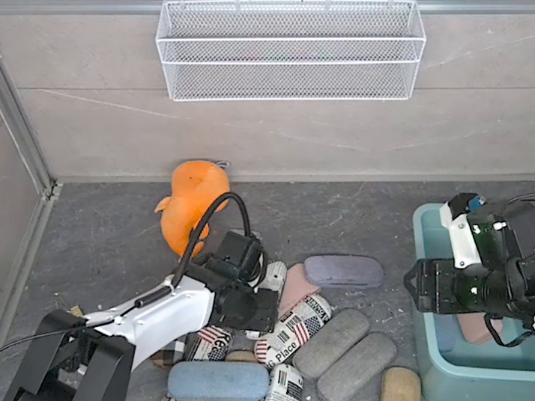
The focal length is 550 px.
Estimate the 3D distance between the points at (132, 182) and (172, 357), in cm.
47.4
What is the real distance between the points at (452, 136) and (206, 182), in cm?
54.1
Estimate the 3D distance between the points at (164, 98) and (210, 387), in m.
0.496
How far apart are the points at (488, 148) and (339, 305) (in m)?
0.507
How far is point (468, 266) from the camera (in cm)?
65.8
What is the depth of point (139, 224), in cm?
115.4
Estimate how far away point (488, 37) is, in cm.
100.5
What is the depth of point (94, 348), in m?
0.524
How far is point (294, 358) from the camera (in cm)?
93.1
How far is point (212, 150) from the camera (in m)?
1.203
